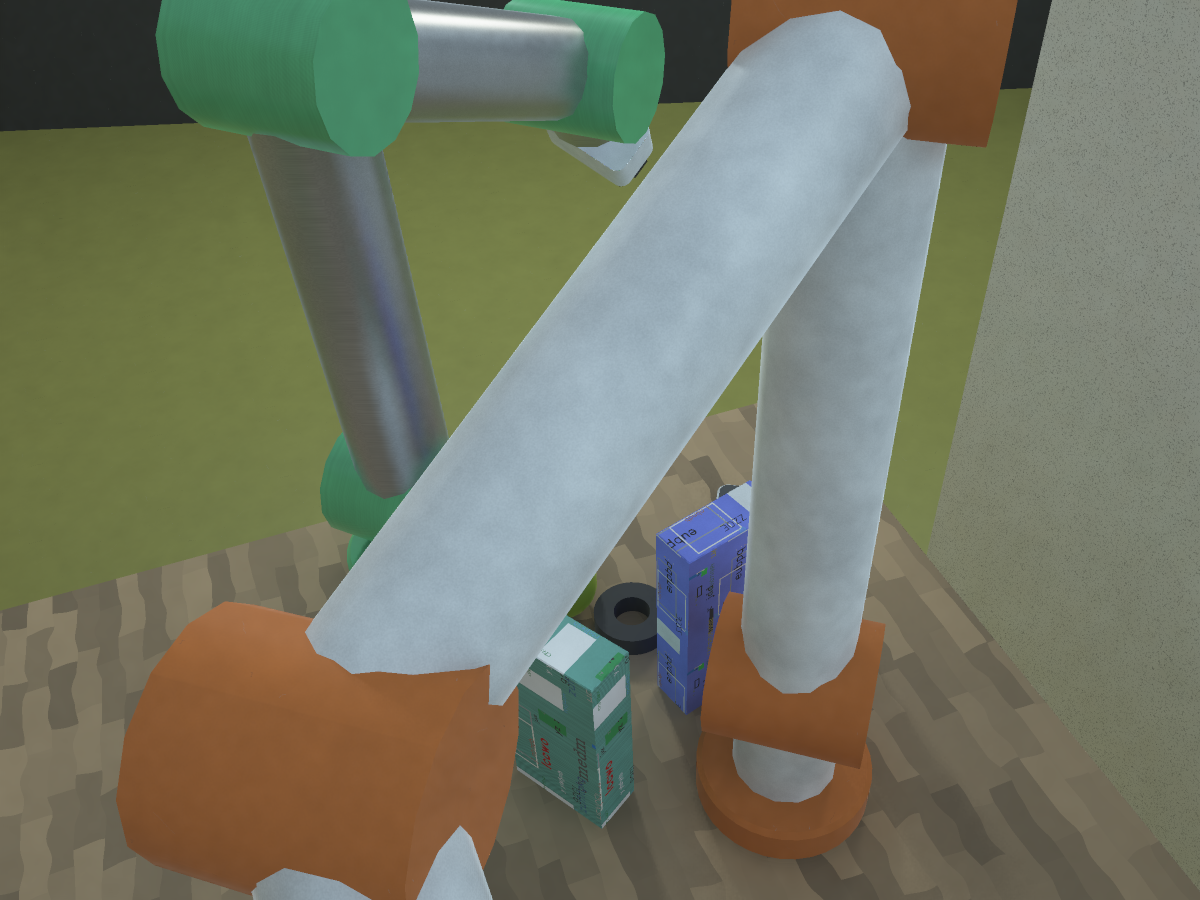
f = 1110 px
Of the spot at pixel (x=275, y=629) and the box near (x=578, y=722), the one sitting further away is the box near (x=578, y=722).
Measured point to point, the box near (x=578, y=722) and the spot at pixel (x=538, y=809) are 13.3 cm apart.
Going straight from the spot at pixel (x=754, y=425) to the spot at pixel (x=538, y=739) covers 48.2 cm.
